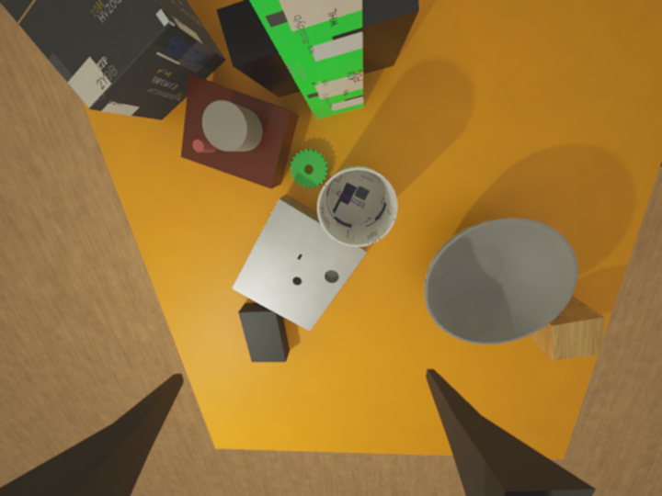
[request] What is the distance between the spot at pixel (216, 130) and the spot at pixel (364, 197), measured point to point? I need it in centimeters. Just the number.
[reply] 17
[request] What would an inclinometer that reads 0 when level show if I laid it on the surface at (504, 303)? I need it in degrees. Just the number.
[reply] 47
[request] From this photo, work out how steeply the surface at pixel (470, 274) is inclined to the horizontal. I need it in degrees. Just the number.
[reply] 0
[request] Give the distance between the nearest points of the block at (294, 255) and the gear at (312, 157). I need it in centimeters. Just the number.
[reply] 2
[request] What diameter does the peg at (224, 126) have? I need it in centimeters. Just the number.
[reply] 4
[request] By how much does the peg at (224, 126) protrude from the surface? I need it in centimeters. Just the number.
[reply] 4
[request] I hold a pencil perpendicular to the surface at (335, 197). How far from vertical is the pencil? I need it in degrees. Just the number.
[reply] 0
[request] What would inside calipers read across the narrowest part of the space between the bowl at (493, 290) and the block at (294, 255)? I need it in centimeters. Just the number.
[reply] 7
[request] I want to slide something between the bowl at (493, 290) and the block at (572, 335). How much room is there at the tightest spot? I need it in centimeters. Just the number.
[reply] 1
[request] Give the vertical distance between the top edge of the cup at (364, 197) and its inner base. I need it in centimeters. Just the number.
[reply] 7
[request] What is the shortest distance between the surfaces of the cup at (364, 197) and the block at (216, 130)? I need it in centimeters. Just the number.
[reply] 5
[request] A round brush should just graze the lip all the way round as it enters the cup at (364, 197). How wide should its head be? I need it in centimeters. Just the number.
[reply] 7
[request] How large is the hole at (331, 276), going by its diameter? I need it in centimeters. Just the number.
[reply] 2
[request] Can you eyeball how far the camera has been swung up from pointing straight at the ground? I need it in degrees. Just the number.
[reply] 21
